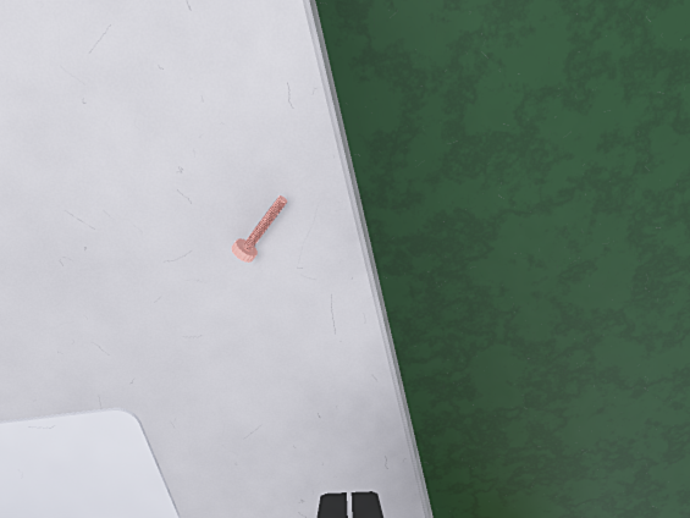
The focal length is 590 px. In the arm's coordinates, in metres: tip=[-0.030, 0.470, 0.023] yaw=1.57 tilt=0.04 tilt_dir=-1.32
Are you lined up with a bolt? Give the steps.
Bolt: at (248, 244)
Spot straight below the gripper: (350, 243)
Error right in the image: about -0.038 m
Error up in the image: about 0.004 m
Image right, in the arm's axes = (cos(yaw), sin(yaw)) = (cos(1.57), sin(1.57)) = (0.001, 1.000)
Image up, in the arm's axes = (-sin(yaw), cos(yaw)) = (-1.000, 0.001)
Move = error right * image right + error up * image up = -0.038 * (0.001, 1.000) + 0.004 * (-1.000, 0.001) = (-0.004, -0.038) m
Goal = tip + move = (-0.030, 0.470) + (-0.004, -0.038) = (-0.034, 0.432) m
Length of the move = sqrt((-0.004)^2 + (-0.038)^2) = 0.038 m
Lined up (within 0.02 m)? 0.038 >= 0.02, so no
